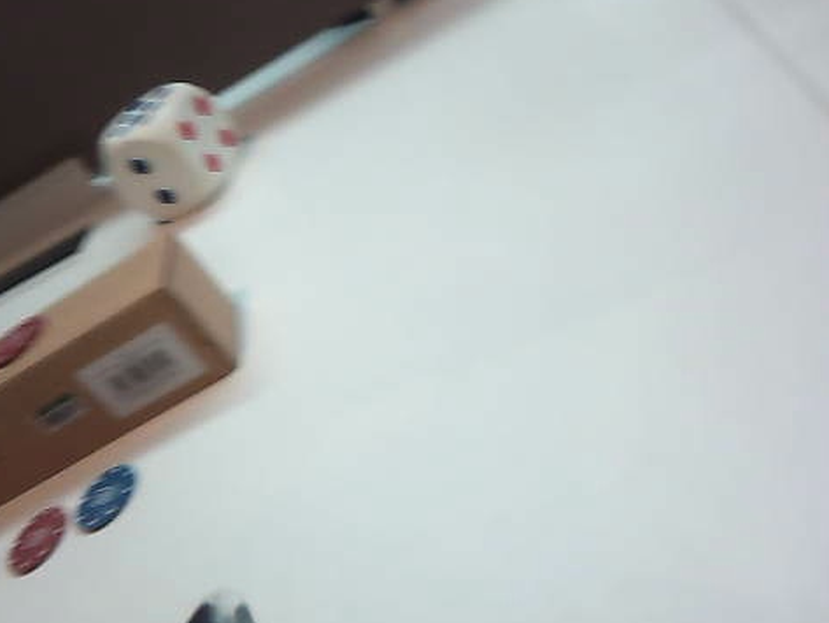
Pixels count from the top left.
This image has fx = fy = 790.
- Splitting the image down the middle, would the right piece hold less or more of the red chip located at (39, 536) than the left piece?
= less
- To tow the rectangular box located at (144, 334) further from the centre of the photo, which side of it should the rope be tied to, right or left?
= left
